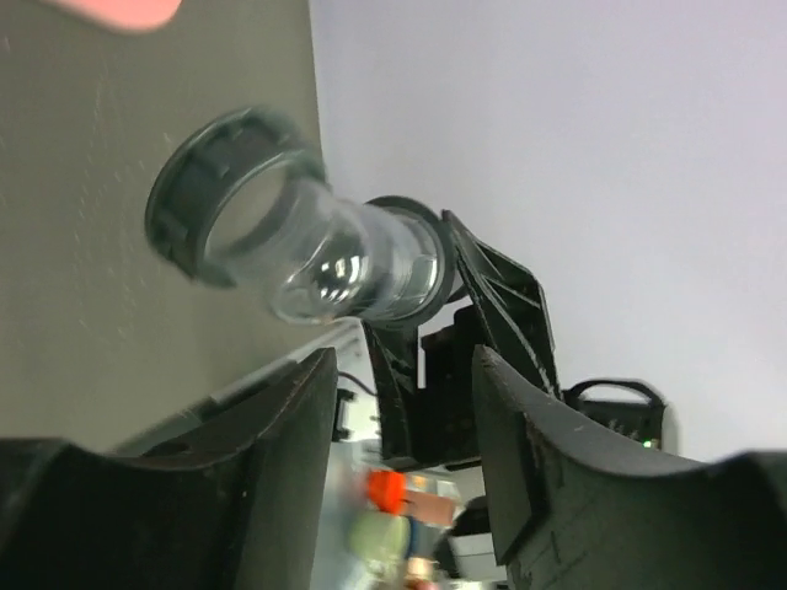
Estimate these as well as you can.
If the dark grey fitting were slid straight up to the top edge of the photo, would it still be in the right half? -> no
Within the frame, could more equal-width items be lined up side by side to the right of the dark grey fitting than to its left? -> yes
